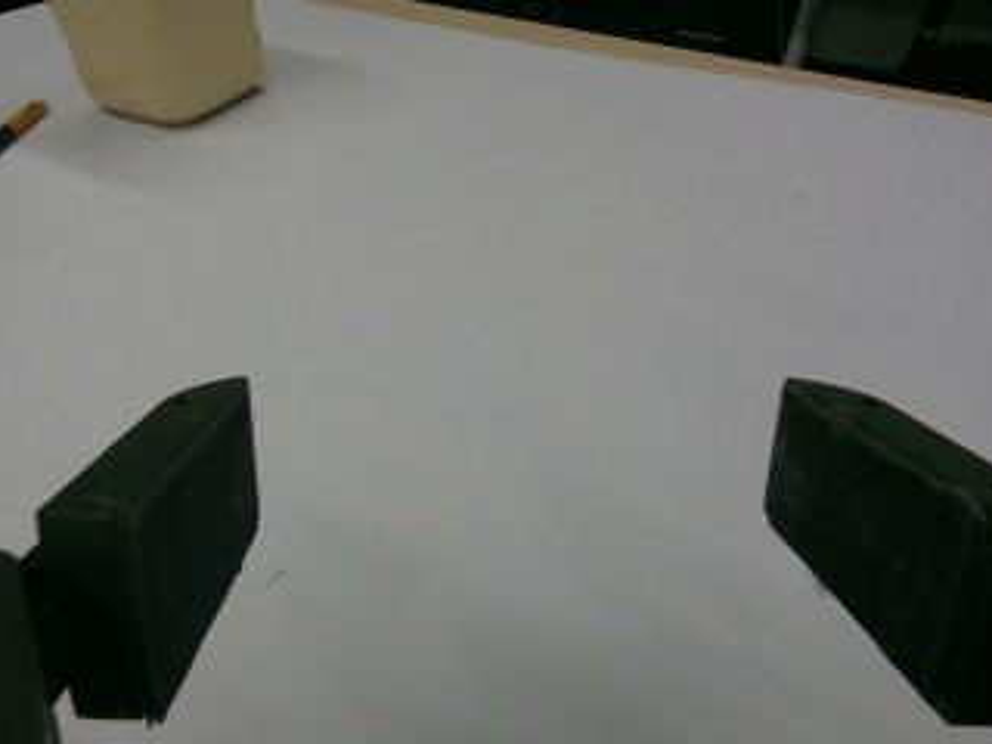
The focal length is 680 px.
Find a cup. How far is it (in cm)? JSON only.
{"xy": [159, 54], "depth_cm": 33.4}
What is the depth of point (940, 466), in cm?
7.2
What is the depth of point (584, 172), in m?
0.319
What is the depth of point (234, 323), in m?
0.243
